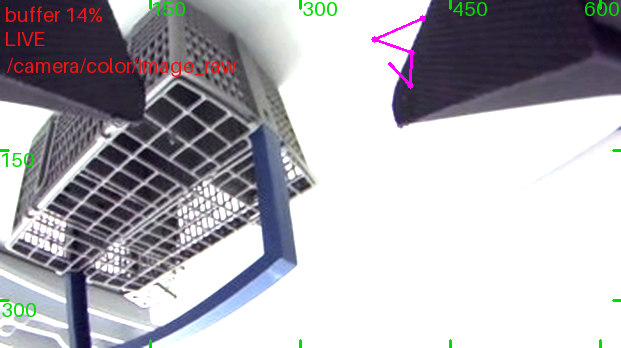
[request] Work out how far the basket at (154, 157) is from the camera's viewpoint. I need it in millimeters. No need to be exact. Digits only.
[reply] 247
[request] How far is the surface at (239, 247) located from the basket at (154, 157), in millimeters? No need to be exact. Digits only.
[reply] 353
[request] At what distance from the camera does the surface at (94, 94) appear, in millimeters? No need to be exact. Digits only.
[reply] 76
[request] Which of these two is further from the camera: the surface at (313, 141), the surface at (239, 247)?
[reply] surface at (239, 247)
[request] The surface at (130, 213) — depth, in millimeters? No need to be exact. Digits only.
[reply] 273
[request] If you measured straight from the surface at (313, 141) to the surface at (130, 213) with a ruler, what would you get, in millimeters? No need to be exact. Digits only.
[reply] 230
